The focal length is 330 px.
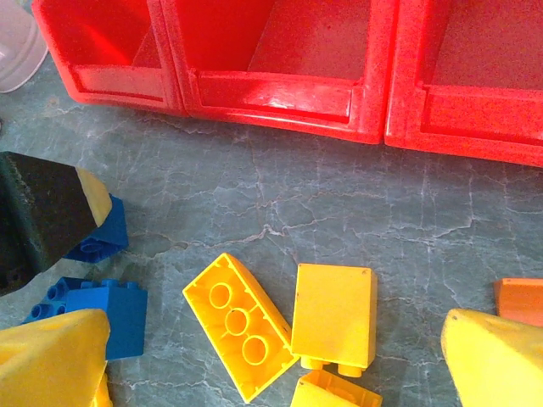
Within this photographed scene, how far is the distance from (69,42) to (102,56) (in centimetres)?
2.5

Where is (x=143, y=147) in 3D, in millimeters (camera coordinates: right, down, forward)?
(-101, -41, 254)

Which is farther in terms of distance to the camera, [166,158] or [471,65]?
[166,158]

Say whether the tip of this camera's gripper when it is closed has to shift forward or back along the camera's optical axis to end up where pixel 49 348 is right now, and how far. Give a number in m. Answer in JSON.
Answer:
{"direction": "back", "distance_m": 0.023}

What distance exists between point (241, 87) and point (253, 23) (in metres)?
0.079

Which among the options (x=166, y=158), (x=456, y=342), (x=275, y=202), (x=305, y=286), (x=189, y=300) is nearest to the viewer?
(x=456, y=342)

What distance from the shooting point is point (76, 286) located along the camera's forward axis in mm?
213

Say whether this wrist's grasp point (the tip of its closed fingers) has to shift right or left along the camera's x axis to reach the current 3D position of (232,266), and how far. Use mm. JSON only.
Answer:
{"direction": "left", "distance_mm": 22}

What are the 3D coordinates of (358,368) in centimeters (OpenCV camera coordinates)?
(3.3, 6.7, 13.1)

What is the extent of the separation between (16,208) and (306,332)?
14.6 cm

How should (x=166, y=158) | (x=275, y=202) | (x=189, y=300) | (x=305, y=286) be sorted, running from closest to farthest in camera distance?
1. (x=305, y=286)
2. (x=189, y=300)
3. (x=275, y=202)
4. (x=166, y=158)

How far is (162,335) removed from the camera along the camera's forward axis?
19.8cm

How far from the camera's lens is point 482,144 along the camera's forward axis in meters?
0.134

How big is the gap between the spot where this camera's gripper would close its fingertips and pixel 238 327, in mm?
77

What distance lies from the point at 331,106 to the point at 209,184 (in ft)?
0.324

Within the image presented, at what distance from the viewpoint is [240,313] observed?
0.165 m

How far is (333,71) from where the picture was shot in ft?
0.683

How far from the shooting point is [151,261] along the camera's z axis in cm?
21.8

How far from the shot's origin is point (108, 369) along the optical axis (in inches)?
8.07

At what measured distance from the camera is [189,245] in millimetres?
211

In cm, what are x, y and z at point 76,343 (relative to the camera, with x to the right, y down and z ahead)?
(-4.8, 3.5, 7.9)

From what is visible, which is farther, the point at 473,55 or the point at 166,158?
the point at 166,158

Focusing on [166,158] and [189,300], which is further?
[166,158]

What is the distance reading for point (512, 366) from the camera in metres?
0.068

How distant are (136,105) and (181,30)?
7.6cm

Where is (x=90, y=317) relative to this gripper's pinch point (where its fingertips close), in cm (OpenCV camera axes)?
(-4.8, -0.5, -0.9)

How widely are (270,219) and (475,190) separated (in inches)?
4.25
